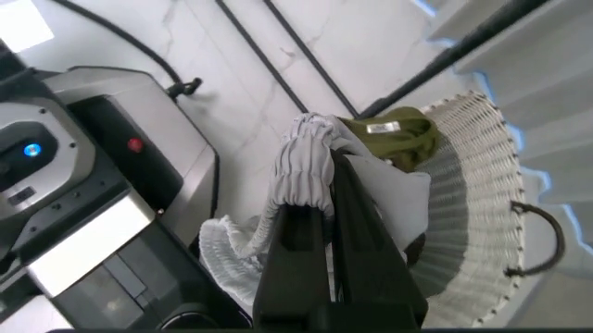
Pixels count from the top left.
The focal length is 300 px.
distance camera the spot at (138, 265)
37.6cm.
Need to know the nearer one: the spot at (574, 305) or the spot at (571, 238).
The spot at (574, 305).
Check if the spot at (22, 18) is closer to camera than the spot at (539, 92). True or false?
True.
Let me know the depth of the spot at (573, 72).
87.0cm.
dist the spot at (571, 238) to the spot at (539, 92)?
62.2cm.
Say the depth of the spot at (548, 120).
101.6cm.
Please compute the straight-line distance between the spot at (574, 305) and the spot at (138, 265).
130.0cm.
